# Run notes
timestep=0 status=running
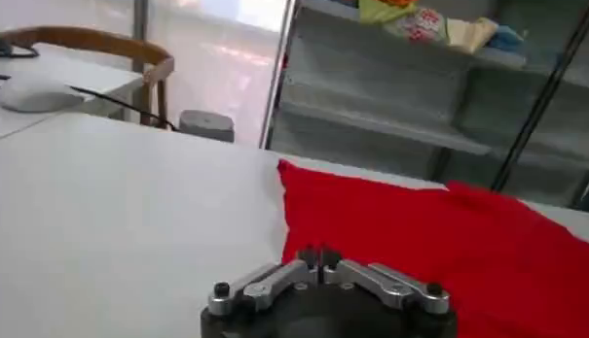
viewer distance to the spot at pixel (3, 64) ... 0.642 m
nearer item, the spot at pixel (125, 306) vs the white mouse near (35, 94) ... The spot at pixel (125, 306)
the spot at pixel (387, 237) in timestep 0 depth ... 0.372 m
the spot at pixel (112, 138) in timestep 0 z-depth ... 0.451 m
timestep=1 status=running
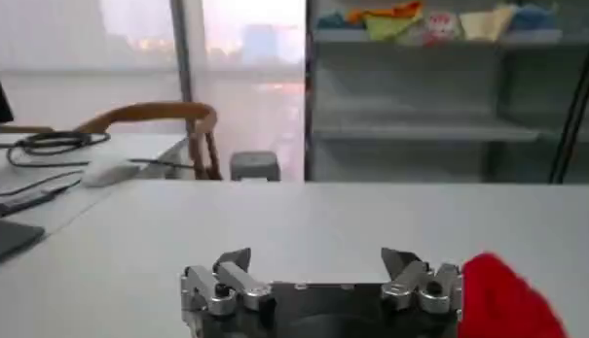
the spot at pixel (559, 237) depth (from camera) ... 0.433 m
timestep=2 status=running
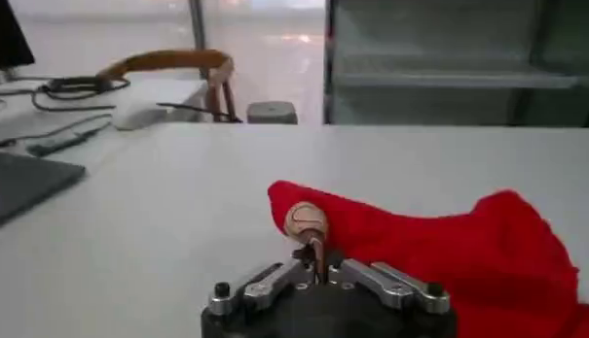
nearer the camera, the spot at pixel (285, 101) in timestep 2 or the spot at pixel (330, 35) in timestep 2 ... The spot at pixel (330, 35) in timestep 2
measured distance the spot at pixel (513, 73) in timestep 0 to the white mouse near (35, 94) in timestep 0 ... 1.577 m
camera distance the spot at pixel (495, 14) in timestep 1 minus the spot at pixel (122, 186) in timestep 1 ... 0.518 m
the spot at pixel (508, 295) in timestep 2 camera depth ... 0.227 m
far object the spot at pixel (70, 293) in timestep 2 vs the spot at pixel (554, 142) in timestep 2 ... The spot at pixel (554, 142) in timestep 2
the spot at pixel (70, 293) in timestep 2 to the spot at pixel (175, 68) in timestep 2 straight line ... 1.612 m
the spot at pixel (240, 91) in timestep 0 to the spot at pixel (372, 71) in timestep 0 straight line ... 0.699 m
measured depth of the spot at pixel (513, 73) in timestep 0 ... 1.327 m
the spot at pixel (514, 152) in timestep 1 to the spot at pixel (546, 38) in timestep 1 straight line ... 0.494 m
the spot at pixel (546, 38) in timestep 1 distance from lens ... 1.150 m
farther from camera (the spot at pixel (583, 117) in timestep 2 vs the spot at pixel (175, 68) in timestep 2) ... The spot at pixel (175, 68) in timestep 2
